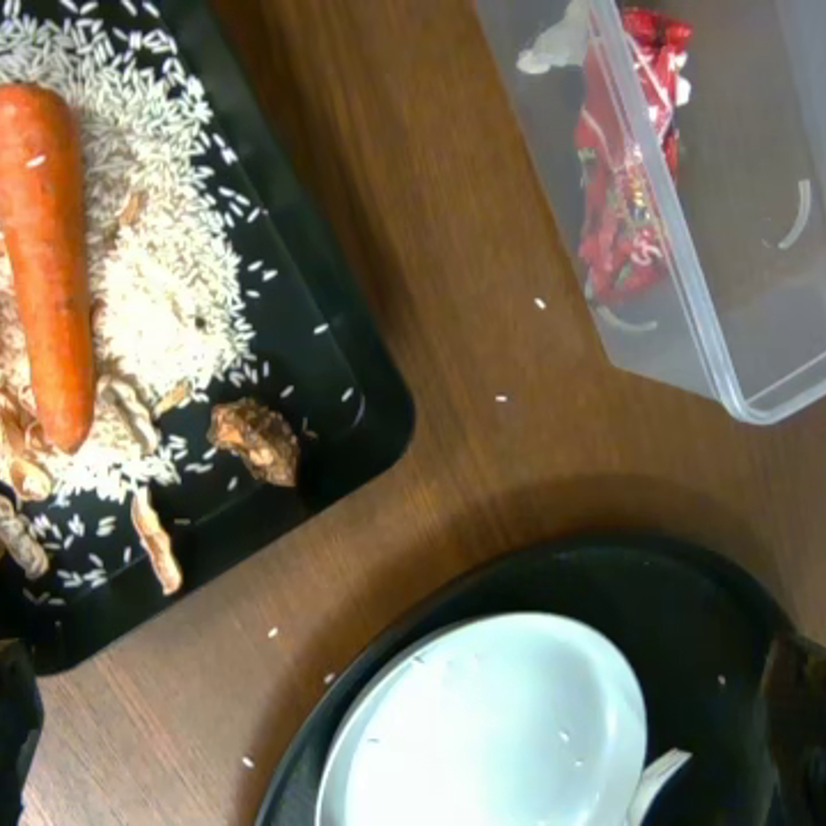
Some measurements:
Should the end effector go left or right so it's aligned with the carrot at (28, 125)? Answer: Confirmed: left.
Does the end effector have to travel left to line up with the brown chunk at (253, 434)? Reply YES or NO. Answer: YES.
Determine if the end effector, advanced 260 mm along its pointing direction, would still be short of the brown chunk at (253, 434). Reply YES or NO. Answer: NO.
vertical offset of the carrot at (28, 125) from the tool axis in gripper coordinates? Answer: For the arm to point straight at the carrot at (28, 125), its up/down shift in the gripper's frame is 5.0 cm up.
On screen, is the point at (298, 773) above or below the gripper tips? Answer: In the shot, the point at (298, 773) is below the gripper tips.
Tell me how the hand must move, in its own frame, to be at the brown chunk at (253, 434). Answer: Move 6.2 cm to the left, 7.0 cm down and 20.1 cm forward.
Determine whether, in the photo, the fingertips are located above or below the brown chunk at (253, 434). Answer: The fingertips appear below the brown chunk at (253, 434) in the photo.
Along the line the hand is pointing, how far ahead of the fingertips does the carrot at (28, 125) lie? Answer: The carrot at (28, 125) is 19.6 cm ahead.
